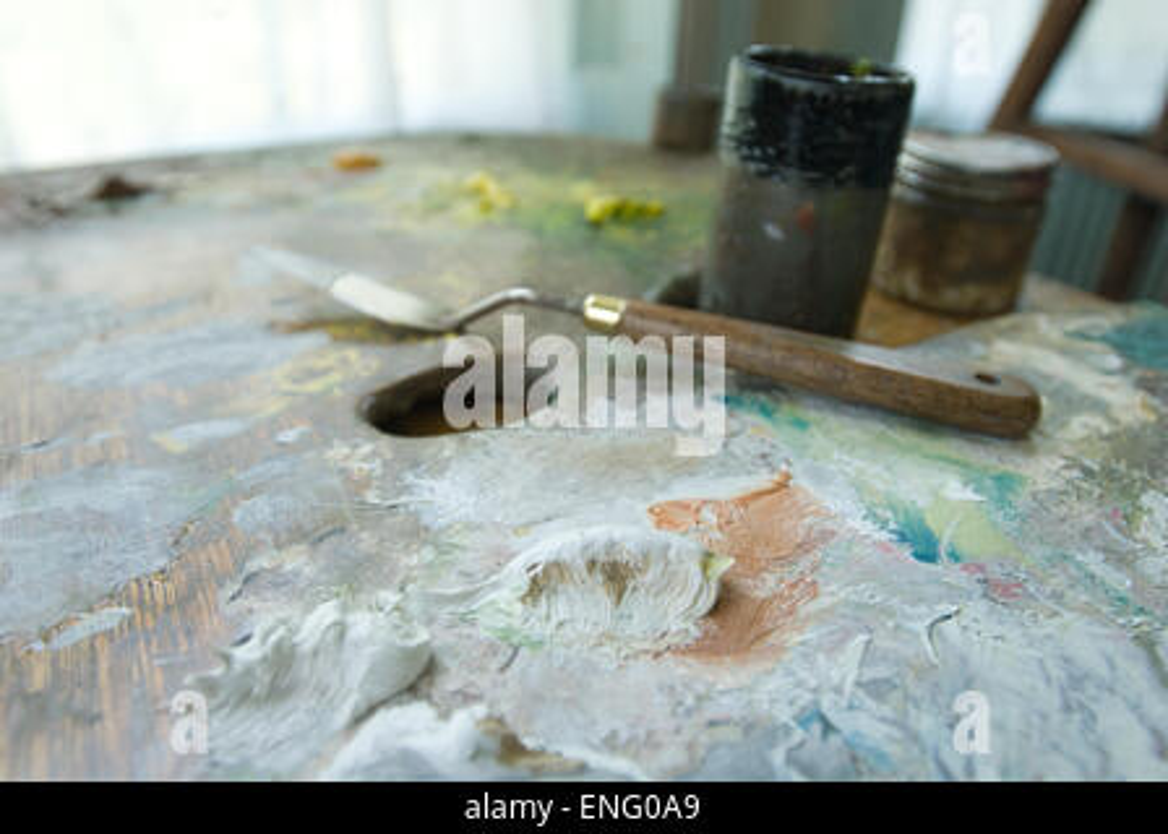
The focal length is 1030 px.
[request] whats closer to the camera the black cup or the glass jar
Return JSON.
[reply] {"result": "black cup"}
[request] Quick check: how far is the glass jar @ 963,220 from the jar metal lid @ 978,165? Report lengths in inches. Return JSON.
[reply] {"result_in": 0.9}
[request] Along the viewing direction, how far away is the jar metal lid? Report lengths in inches. Return JSON.
[reply] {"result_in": 17.5}
[request] Is the gap between the camera and the point at 1,684 smaller than 17 in? Return JSON.
[reply] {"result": true}
[request] Report the depth value at the point at 788,212. Report lengths in inches. Return JSON.
[reply] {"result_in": 15.6}
[request] Estimate the true distance between the point at 1,684 and the black cup @ 804,186. Report lengths in inches. Return JSON.
[reply] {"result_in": 12.1}
[request] In this picture, how far from the camera is the point at 441,629? Report lengths in inches. Return JSON.
[reply] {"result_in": 11.1}
[request] what depth is the point at 1025,673 at
Report lengths in inches. Return JSON.
[reply] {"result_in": 10.8}
